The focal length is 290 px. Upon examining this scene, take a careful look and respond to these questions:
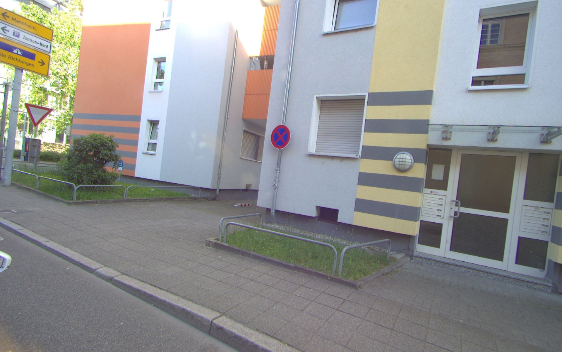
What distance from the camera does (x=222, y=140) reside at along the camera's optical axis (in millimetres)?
12107

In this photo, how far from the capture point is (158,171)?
43.2 ft

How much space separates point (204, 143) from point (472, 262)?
995 centimetres

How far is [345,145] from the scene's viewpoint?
268 inches

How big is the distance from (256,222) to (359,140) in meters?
3.65

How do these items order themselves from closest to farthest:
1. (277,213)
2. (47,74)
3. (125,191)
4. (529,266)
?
(529,266), (277,213), (125,191), (47,74)

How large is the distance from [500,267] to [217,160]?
978 cm

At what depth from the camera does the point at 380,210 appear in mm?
6024

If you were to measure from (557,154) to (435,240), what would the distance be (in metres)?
2.47

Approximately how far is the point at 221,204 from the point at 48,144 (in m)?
38.5

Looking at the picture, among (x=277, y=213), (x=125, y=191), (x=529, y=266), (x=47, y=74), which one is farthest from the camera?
(x=47, y=74)

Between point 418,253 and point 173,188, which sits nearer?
point 418,253

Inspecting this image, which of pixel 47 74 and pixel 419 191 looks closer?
pixel 419 191

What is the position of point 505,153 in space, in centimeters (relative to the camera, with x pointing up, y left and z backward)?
(54, -418, -540)

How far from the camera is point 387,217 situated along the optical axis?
19.5ft

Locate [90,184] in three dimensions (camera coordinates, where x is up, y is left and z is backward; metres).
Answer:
(-0.01, 6.02, -9.07)

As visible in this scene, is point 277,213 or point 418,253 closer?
point 418,253

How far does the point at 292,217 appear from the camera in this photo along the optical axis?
270 inches

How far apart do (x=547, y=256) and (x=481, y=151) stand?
2018 mm

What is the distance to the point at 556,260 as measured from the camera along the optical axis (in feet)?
15.5

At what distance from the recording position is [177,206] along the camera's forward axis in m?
9.46

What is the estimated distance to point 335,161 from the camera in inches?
259

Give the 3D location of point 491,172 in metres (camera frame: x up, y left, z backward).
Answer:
(0.26, -4.94, -6.84)
